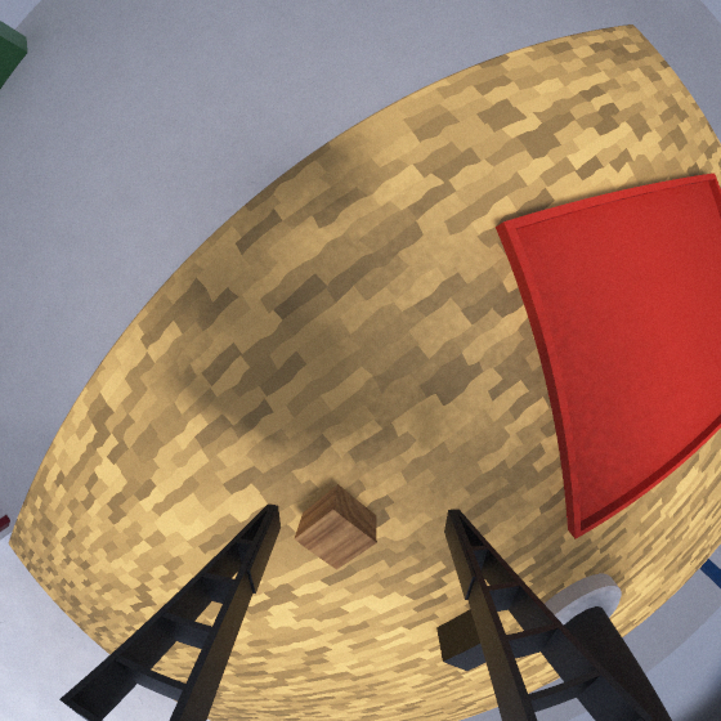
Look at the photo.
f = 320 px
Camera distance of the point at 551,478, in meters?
It's about 0.165 m away.
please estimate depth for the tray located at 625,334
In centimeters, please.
I'd estimate 14.7 cm.
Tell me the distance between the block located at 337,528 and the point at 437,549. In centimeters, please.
Approximately 7.4 cm.
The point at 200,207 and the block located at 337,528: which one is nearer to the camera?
The block located at 337,528 is in front.
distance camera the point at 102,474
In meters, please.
Somewhere near 0.178 m.
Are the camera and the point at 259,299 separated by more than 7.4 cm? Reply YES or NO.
YES
